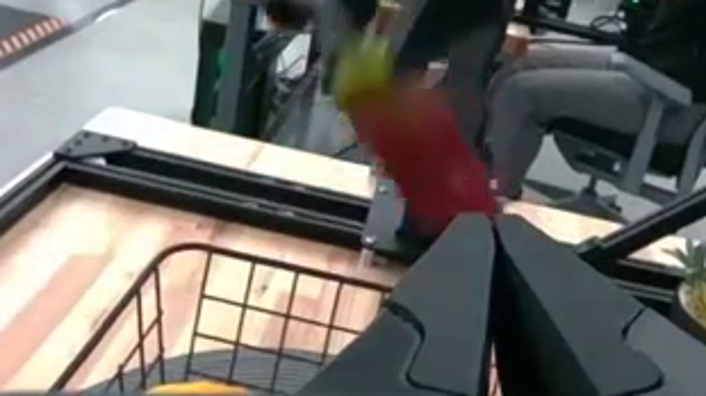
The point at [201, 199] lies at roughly 750mm from the camera.
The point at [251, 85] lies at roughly 2192mm from the camera.
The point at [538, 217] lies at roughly 855mm from the camera.
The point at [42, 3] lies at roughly 3674mm from the camera.
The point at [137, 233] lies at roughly 705mm from the camera.
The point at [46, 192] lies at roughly 732mm from the camera.
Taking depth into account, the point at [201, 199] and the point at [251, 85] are 1487mm apart.
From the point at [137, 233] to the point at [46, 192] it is 103mm.
